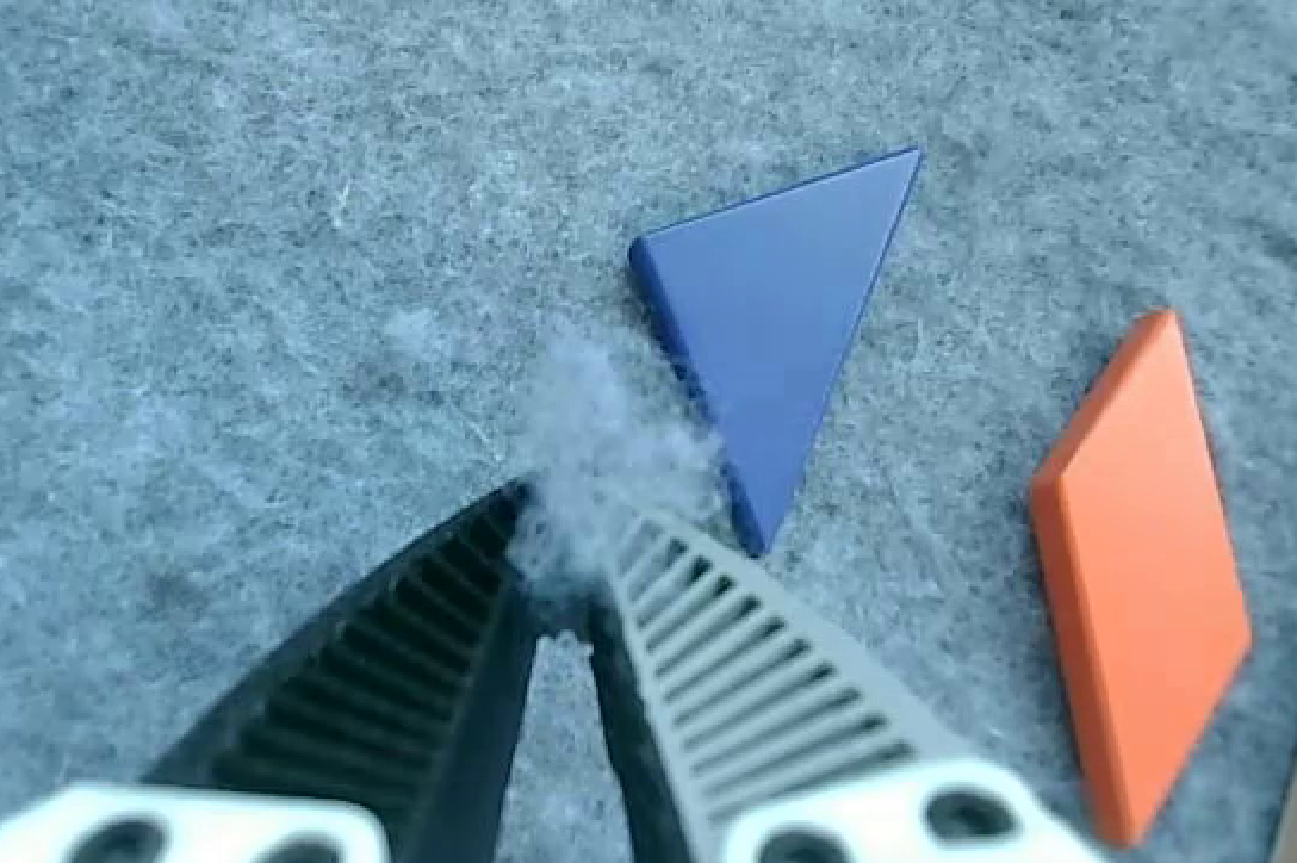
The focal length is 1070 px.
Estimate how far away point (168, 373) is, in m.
0.140
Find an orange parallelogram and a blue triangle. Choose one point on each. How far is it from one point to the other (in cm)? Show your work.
Orange parallelogram: pixel (1138, 566), depth ≈ 14.4 cm
Blue triangle: pixel (776, 301), depth ≈ 14.6 cm
Offset in the image plane ≈ 6.0 cm
Depth offset = 14.6 − 14.4 = 0.2 cm
Total distance = √(offset in the image plane² + depth offset²) = √(6.0² + 0.2²) = 6.0 cm
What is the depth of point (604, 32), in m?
0.161
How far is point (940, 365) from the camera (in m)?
0.156
